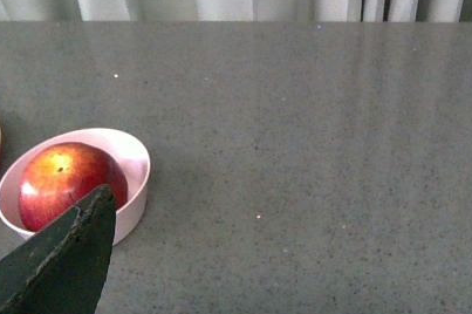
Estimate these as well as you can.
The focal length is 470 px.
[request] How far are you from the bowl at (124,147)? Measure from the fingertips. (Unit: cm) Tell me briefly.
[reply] The bowl sits 34 cm from the gripper's fingertips.
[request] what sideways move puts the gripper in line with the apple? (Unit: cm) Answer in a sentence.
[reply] Lining my fingers up with the apple takes a sideways move of 16 cm to the left.
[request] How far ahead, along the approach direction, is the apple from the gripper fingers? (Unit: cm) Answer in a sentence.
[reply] Measured along the approach axis, the fingertips are short of the apple by 19 cm.
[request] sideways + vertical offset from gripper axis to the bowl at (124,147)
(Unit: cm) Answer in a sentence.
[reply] It's 14 cm to the left and 18 cm down in the gripper's frame.
